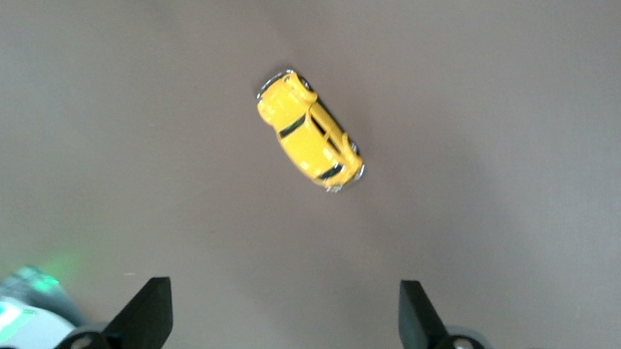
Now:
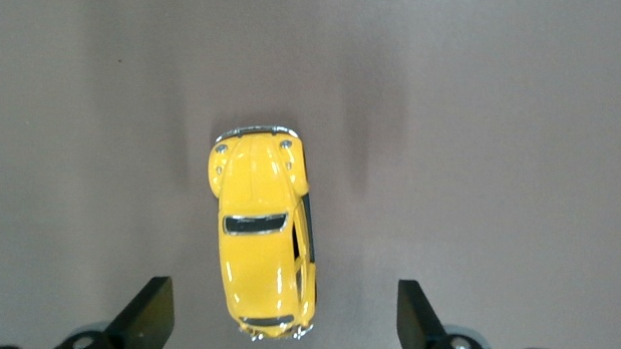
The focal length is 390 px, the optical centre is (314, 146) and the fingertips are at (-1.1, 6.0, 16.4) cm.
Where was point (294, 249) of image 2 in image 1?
[319, 130]
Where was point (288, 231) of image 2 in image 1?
[309, 122]
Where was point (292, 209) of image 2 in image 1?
[307, 110]
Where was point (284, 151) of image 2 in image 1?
[288, 84]
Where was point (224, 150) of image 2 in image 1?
[262, 100]
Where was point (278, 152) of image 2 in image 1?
[286, 86]
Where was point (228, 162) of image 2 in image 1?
[266, 104]
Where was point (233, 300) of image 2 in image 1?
[304, 166]
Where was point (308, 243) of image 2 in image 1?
[332, 121]
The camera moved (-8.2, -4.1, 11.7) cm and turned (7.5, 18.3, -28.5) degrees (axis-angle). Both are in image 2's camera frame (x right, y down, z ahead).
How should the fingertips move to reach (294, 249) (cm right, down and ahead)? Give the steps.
Same point in image 1: (319, 130)
Lens distortion: small
With the camera's turn undone = (319, 130) rotated by (-7.5, -18.3, 28.5) degrees = (190, 153)
Disparity in x = 190 - 294 = -104 px
Pixels from centre = 190 - 314 = -124 px
Depth = (focal length · move right - pixels from centre · move ahead) / disparity = (390 · (-8.2) - (-124) · 11.7) / (-104) = (-3198 - (-1450.8)) / (-104) = -1747.2 / (-104) = 16.8 cm
Right of the camera = (x - centre x) · depth / focal length = (294 - 314) · 16.8 / 390 = -0.9 cm
Down from the camera = (y - centre y) · depth / focal length = (249 - 146) · 16.8 / 390 = 4.4 cm
Offset = (right, down, depth) - fingertips = (-0.9, 4.4, 16.8) - (-1.1, 6.0, 16.4) = (0.2, -1.6, 0.4) cm
Between the fingers? maybe
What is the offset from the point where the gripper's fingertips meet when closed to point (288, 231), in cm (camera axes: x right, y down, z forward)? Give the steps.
Same point in image 1: (309, 122)
Lens distortion: small
With the camera's turn undone = (309, 122) rotated by (-7.5, -18.3, 28.5) degrees = (185, 140)
Disparity in x = 185 - 288 = -103 px
Pixels from centre = 185 - 314 = -129 px
Depth = (focal length · move right - pixels from centre · move ahead) / disparity = (390 · (-8.2) - (-129) · 11.7) / (-103) = (-3198 - (-1509.3)) / (-103) = -1688.7 / (-103) = 16.4 cm
Right of the camera = (x - centre x) · depth / focal length = (288 - 314) · 16.4 / 390 = -1.1 cm
Down from the camera = (y - centre y) · depth / focal length = (231 - 146) · 16.4 / 390 = 3.6 cm
Offset = (right, down, depth) - fingertips = (-1.1, 3.6, 16.4) - (-1.1, 6.0, 16.4) = (0.0, -2.4, 0.0) cm
Between the fingers? no
